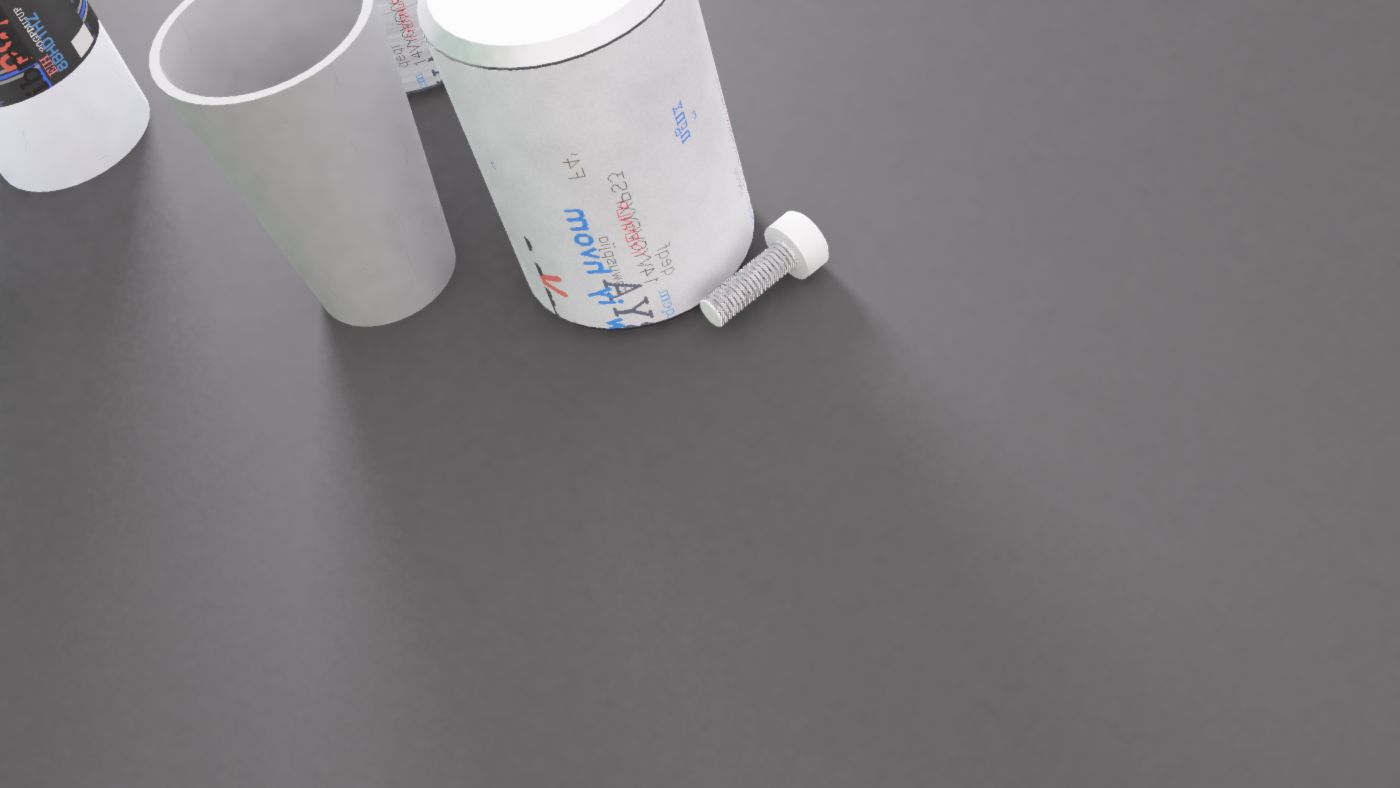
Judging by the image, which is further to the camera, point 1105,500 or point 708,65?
point 708,65

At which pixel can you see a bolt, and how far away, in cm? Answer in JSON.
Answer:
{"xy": [780, 258], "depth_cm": 49.1}

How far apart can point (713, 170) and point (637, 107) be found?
4.2 centimetres

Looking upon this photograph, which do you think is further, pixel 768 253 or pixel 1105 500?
pixel 768 253

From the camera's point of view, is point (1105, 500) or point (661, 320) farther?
point (661, 320)

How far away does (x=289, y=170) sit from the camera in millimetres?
468

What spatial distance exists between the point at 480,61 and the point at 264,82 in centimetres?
11.2

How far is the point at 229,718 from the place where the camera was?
0.444 m

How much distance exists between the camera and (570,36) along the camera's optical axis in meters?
0.421

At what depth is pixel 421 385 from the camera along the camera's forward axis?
0.508m

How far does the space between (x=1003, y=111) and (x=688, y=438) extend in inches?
6.10

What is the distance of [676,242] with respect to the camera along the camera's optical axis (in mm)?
477

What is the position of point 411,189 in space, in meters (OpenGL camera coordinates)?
(-0.087, 0.062, -0.500)

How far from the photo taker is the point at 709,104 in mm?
464

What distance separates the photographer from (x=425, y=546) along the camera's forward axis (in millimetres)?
467

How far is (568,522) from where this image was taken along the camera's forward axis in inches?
18.19

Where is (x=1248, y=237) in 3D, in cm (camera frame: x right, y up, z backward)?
(15.7, 4.5, -47.6)

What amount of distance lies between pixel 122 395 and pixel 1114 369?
0.309 metres
